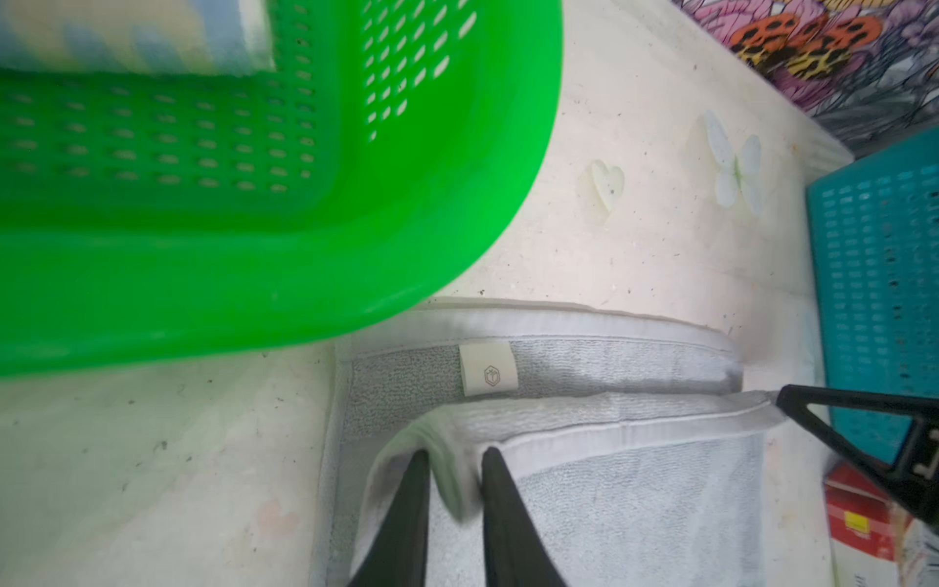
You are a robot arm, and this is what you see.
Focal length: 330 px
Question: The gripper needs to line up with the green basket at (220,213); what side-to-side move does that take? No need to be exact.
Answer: left by 3 in

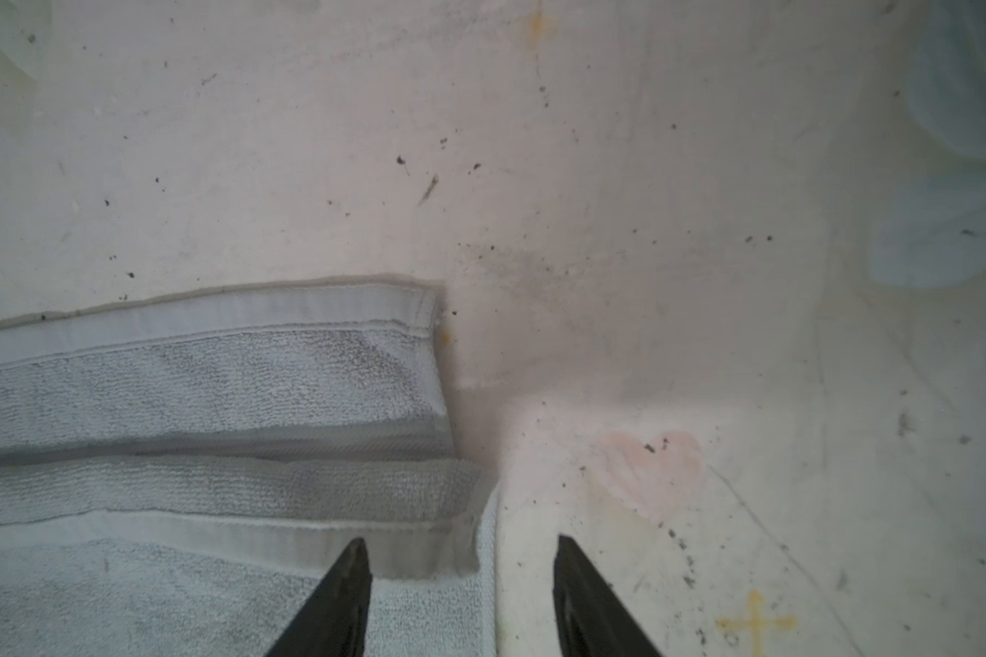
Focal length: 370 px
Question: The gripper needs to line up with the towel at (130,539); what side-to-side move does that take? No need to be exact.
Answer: left by 6 in

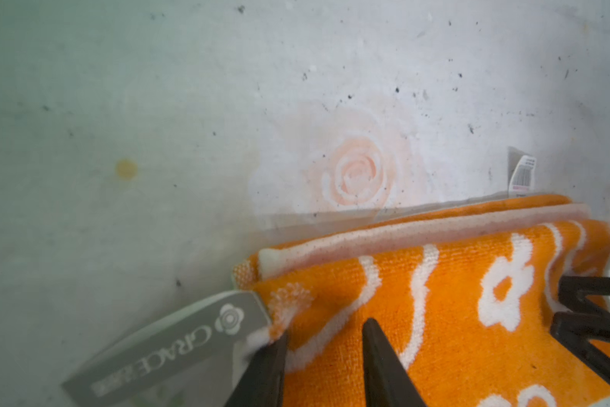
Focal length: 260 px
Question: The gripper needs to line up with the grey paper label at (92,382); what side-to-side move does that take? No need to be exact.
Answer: left by 3 in

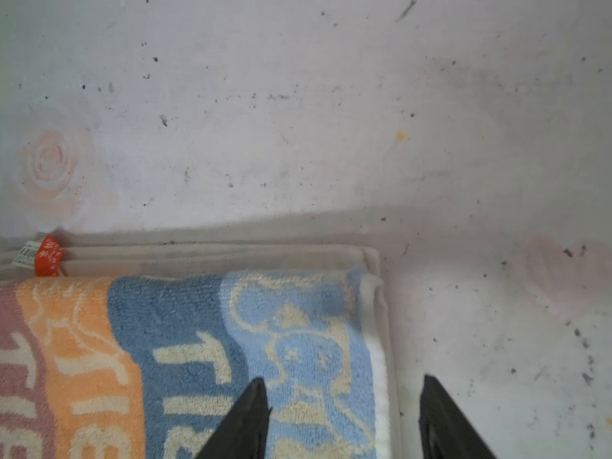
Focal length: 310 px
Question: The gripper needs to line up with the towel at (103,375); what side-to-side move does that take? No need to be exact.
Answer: left by 5 in

